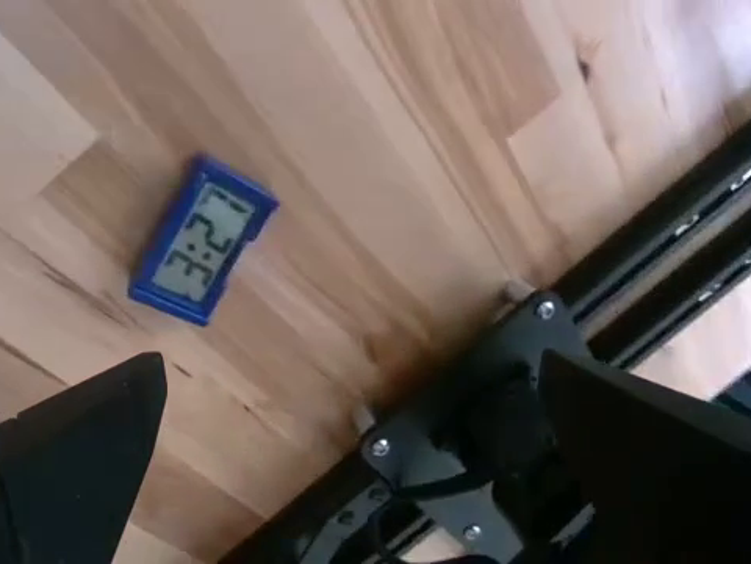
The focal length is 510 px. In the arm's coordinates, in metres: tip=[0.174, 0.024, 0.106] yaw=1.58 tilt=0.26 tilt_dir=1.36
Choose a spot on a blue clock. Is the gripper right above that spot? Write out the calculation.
Blue clock: pixel (222, 206)
Where the gripper would land: (269, 211)
Offset right in the picture ≈ -0.020 m
Offset up in the picture ≈ 0.004 m
Picture right, in the arm's axes = (cos(yaw), sin(yaw)) = (cos(1.58), sin(1.58)) = (-0.009, 1.000)
Picture up, in the arm's axes = (-sin(yaw), cos(yaw)) = (-1.000, -0.009)
Move = offset right × picture right + offset up × picture up = -0.020 × (-0.009, 1.000) + 0.004 × (-1.000, -0.009) = (-0.004, -0.020) m
Target = tip + move = (0.174, 0.024) + (-0.004, -0.020) = (0.170, 0.004) m
Length of the move = √((-0.004)² + (-0.020)²) = 0.02040 m
Lined up (within 0.02 m)? 0.02040 ≥ 0.02, so no
